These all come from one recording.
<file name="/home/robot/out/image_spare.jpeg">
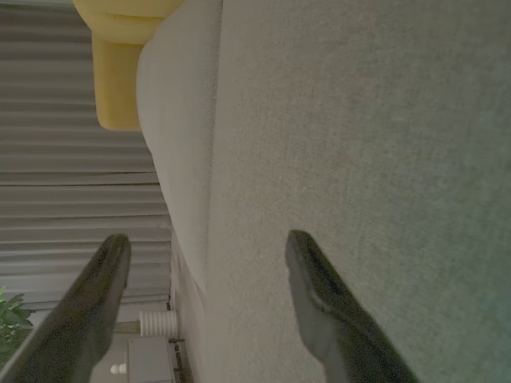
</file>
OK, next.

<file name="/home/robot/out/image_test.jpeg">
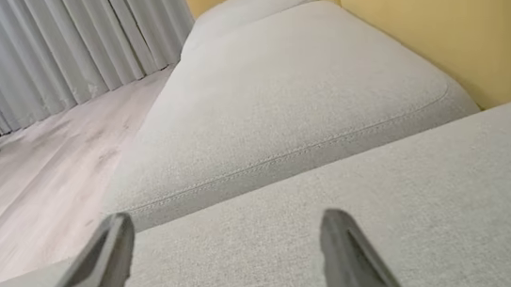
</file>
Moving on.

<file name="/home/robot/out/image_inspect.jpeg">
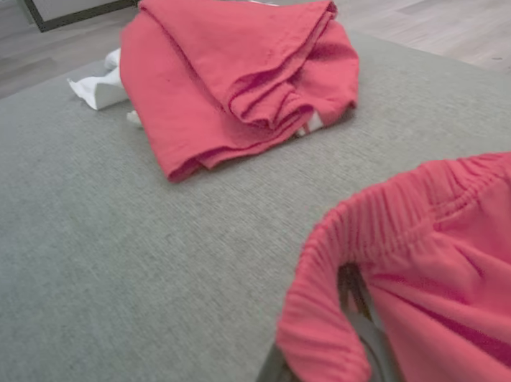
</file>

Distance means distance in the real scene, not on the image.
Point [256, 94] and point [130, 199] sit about 0.1 m from each other.
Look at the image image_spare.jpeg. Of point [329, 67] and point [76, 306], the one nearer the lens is point [76, 306].
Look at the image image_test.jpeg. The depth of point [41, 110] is 3.9 m.
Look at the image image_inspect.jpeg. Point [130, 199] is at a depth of 0.2 m.
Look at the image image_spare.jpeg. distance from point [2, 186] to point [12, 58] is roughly 1.2 m
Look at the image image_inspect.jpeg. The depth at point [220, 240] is 0.2 m.
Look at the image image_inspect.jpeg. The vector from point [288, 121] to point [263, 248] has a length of 0.1 m.
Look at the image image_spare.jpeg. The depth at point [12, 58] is 3.2 m.
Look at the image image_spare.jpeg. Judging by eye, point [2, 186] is 3.4 m from the camera.
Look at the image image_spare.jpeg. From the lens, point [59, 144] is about 3.5 m away.
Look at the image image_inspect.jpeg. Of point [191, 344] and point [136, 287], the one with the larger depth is point [136, 287].
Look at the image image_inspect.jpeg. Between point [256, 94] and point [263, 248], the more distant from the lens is point [256, 94].
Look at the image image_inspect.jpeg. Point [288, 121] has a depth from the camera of 0.2 m.
